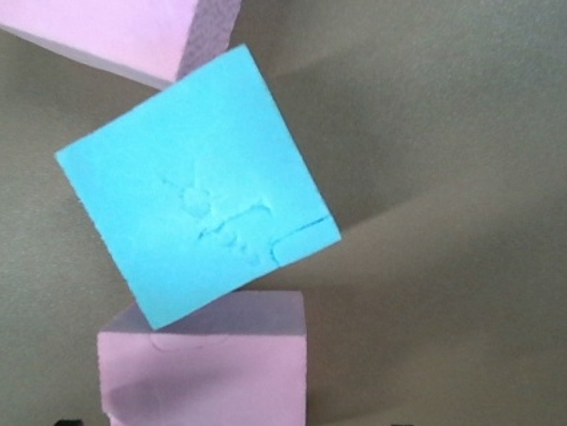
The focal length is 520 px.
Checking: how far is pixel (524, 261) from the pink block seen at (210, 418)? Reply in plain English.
0.13 m
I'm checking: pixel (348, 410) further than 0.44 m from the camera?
No
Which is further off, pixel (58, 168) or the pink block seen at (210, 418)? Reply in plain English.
Pixel (58, 168) is deeper.
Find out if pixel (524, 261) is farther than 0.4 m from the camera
No
